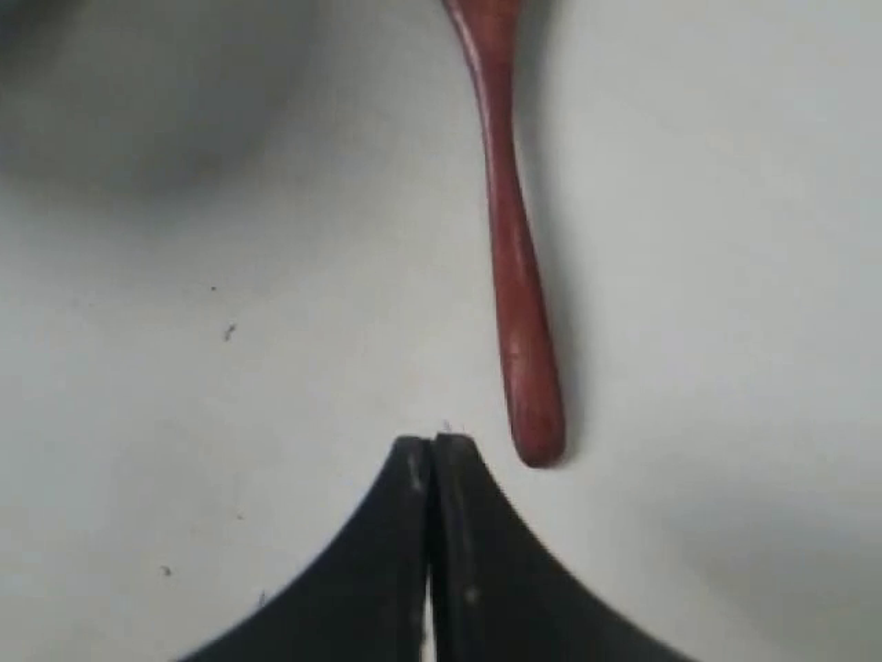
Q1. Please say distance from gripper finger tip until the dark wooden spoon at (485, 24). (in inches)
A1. 4.2

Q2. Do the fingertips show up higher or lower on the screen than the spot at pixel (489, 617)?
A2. higher

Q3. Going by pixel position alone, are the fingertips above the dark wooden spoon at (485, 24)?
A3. no

